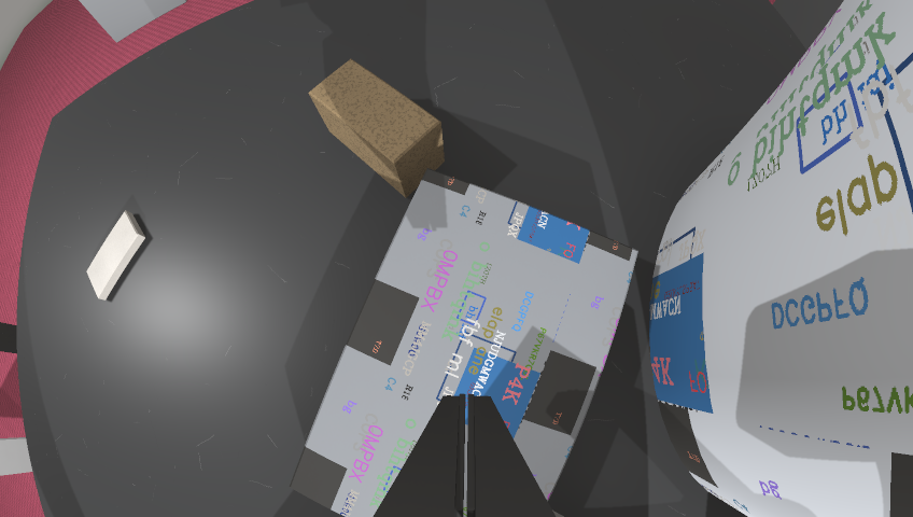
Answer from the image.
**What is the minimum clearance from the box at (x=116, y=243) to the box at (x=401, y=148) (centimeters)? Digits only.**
12.8

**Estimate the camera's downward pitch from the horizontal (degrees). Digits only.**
76

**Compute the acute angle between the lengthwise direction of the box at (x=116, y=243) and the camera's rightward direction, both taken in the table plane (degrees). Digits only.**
50

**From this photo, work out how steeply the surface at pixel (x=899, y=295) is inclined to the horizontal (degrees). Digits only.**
86

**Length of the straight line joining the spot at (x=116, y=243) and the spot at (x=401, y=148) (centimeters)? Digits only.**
18.4

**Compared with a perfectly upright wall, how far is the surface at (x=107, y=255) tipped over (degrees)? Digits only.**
90

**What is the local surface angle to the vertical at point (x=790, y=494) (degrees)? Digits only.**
4

